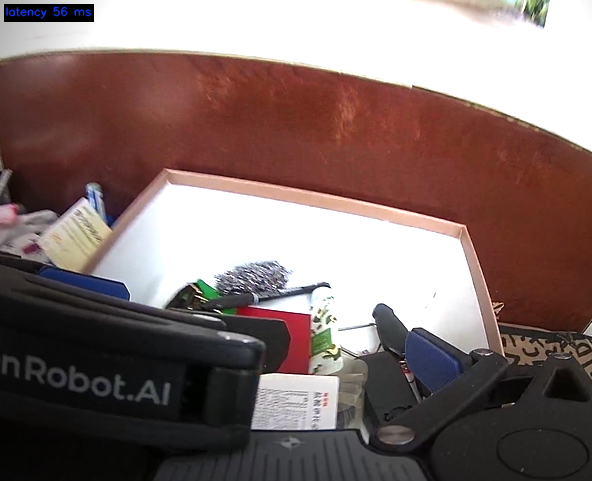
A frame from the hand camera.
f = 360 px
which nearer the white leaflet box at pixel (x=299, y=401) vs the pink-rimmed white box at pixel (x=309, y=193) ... white leaflet box
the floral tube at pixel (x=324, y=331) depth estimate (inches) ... 13
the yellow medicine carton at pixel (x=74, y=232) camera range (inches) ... 12
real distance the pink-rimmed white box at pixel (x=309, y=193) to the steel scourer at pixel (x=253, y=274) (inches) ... 4
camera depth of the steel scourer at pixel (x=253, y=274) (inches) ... 14
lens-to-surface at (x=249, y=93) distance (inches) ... 12
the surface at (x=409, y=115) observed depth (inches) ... 11
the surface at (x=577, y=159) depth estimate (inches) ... 11
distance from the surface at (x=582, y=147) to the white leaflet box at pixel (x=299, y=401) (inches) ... 14
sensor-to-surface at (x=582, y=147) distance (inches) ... 11
